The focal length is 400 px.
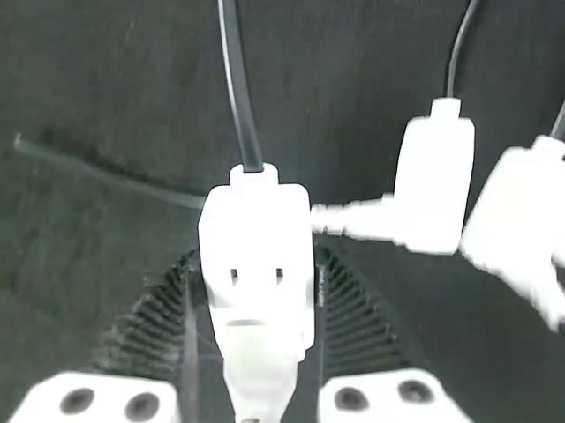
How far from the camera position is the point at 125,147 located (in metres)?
0.176

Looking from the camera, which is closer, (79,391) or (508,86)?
(79,391)

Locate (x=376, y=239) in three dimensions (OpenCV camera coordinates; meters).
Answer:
(0.046, 0.016, 0.188)

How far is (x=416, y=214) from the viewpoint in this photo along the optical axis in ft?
0.526

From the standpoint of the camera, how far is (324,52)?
0.550 ft

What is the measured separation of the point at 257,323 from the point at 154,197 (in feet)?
0.301

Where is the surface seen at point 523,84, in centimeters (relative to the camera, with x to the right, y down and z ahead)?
(10.4, -5.1, 17.0)

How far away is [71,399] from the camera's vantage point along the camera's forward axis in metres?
0.074

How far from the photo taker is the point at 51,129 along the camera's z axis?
0.174 meters

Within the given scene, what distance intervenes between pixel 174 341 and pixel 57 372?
0.502ft

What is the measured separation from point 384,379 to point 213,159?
12.4cm

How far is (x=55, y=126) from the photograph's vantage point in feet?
0.570

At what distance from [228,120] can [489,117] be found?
11.3cm

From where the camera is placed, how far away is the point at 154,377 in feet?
0.269

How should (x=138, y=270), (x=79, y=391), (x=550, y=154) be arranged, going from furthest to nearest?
(x=138, y=270) > (x=550, y=154) > (x=79, y=391)

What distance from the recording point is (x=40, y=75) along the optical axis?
0.553 ft

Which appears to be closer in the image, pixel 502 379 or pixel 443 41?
pixel 443 41
